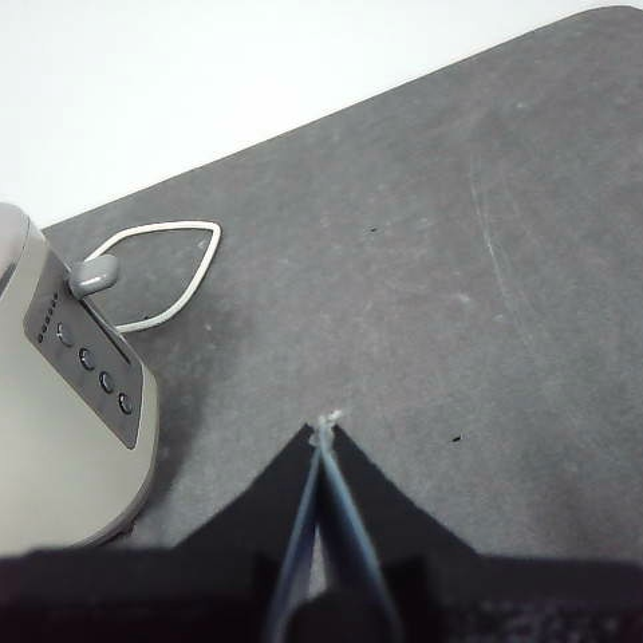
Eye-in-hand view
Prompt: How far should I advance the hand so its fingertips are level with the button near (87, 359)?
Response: 20.4 centimeters.

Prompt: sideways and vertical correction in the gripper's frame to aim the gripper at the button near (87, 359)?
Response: Left 14.1 centimeters / down 7.7 centimeters.

